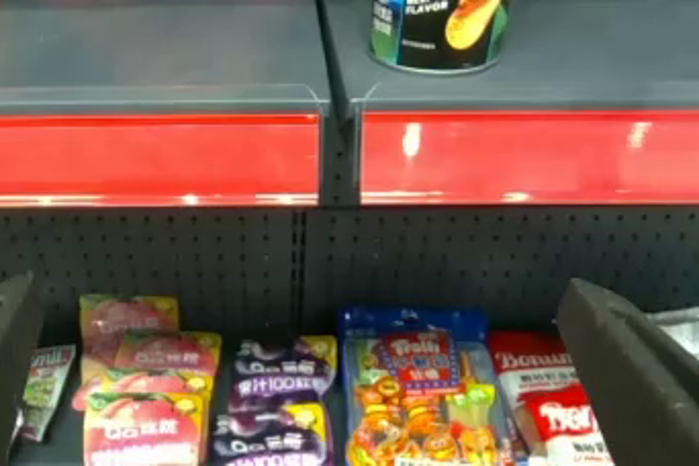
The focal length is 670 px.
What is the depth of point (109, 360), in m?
0.726
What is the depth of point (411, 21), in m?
0.308
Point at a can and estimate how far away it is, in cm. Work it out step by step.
Location: (440, 21)
Edges: (373, 12), (507, 12)
Span in the image = 507 - 373 = 134 px
True span: about 6.2 cm
Depth = focal length * true span / span in the image = 670 * 6.2 / 134 = 31.0 cm
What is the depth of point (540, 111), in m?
0.283
